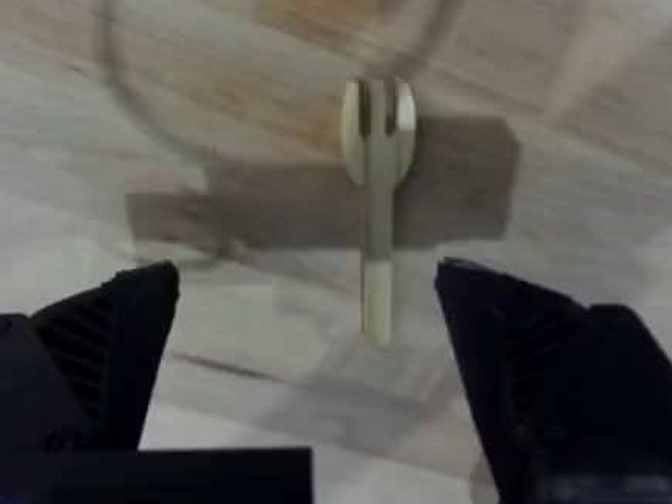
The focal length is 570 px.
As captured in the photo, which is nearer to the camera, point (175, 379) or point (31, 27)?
point (31, 27)

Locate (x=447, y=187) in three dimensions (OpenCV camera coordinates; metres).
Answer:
(0.041, -0.024, 0.214)

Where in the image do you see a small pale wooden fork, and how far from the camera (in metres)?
(374, 204), 0.212 metres

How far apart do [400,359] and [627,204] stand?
0.113 metres

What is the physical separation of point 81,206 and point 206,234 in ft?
0.160

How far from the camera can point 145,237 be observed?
0.726 ft

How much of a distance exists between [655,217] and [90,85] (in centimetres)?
21.5

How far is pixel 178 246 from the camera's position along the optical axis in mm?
224

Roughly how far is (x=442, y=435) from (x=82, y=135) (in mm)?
217

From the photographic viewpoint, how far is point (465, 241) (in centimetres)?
22.7

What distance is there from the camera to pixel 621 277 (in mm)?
239

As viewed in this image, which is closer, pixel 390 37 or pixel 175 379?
pixel 390 37

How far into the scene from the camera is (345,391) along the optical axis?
0.889 feet

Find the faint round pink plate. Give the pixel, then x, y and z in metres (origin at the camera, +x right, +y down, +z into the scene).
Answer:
(252, 50), at (-0.028, -0.067, 0.184)

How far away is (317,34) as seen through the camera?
18.3 centimetres

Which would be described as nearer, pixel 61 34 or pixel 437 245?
pixel 61 34

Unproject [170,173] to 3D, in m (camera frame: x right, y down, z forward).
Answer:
(-0.062, -0.029, 0.207)

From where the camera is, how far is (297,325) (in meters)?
0.248

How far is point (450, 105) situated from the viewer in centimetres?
19.7
